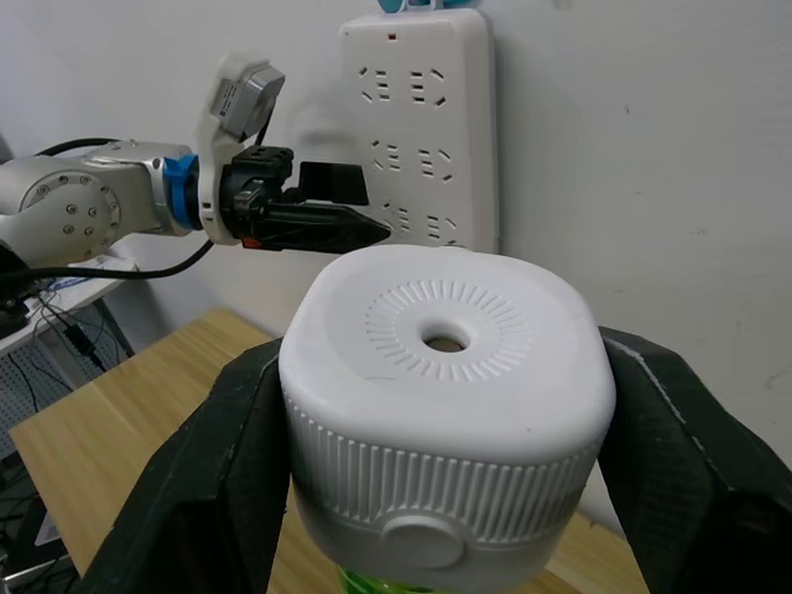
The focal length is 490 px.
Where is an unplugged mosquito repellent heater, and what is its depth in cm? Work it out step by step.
Position in the image: (449, 390)
Edge pixels: (283, 385), (599, 449)
Size in the image = √((599 − 283)² + (449 − 385)²) = 322 px
Actual size ≈ 4.8 cm
Distance from the camera = focal length × actual size ÷ size in the image = 490 × 4.8 ÷ 322 = 7.3 cm
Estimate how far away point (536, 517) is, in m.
0.071
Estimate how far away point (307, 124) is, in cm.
36.9
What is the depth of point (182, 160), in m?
0.307
